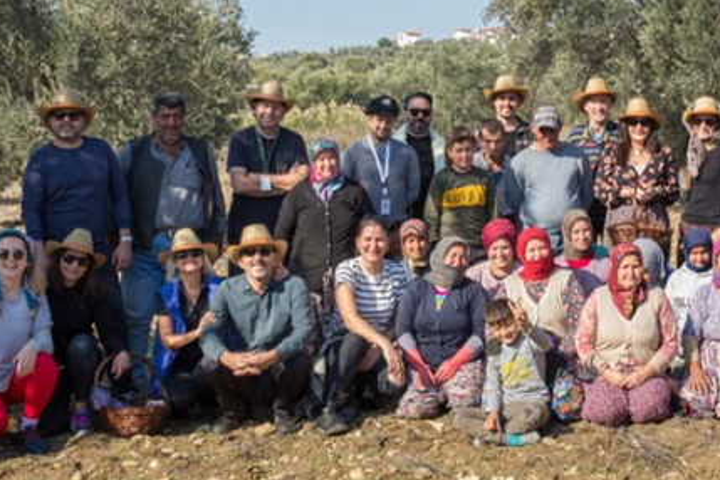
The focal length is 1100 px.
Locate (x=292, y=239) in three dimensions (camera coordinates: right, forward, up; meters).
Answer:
(-0.48, 8.20, 0.01)

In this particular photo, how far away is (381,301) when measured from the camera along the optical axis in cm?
776

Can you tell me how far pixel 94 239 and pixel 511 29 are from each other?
1828 cm

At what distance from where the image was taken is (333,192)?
320 inches

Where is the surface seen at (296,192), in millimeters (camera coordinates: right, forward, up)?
(-460, 8180, 355)

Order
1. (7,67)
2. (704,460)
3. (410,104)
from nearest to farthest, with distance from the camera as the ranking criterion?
(704,460), (410,104), (7,67)

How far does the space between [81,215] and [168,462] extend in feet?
6.27

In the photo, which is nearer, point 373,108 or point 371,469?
point 371,469

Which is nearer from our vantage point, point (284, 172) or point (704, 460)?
point (704, 460)

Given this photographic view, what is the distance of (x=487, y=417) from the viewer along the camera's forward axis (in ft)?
23.1

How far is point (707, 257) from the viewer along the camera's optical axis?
24.9 feet

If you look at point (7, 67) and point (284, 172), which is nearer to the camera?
point (284, 172)

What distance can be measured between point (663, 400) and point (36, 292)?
4.11m

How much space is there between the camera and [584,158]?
332 inches

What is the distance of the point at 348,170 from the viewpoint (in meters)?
8.38

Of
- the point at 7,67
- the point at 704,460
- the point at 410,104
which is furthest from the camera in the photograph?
the point at 7,67

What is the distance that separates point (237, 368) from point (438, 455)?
147cm

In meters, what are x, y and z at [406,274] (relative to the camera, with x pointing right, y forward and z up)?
(0.34, 7.88, -0.24)

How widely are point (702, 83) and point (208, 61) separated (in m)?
9.24

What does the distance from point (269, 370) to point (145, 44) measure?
41.1 feet

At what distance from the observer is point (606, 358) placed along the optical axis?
23.8 ft

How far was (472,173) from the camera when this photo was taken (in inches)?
328

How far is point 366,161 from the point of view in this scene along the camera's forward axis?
8411 mm
